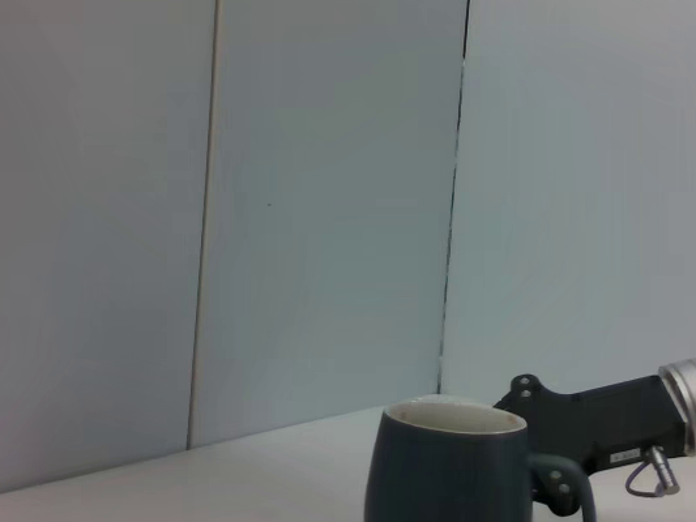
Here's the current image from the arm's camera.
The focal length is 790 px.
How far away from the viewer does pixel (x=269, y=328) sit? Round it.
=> around 72 centimetres
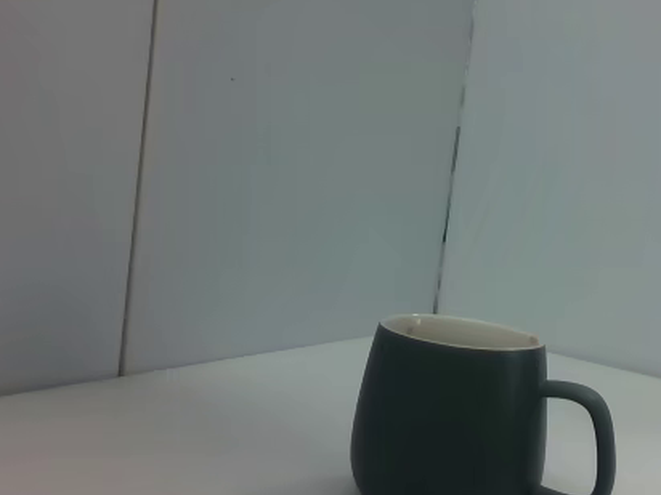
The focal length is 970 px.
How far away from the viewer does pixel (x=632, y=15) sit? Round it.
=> around 87 centimetres
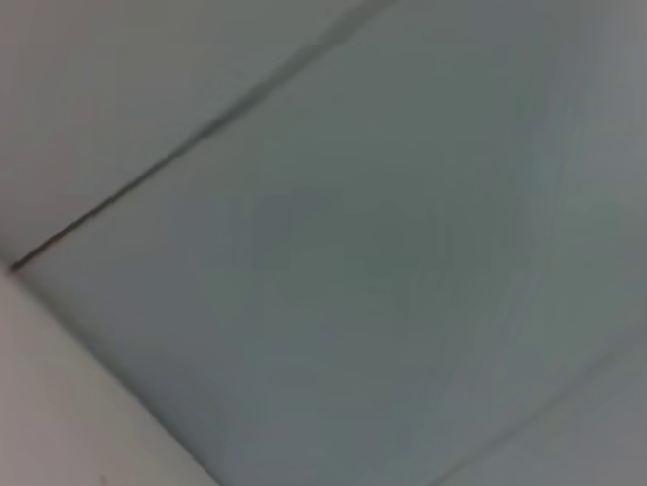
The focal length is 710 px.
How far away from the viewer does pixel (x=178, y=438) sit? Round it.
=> around 55 centimetres
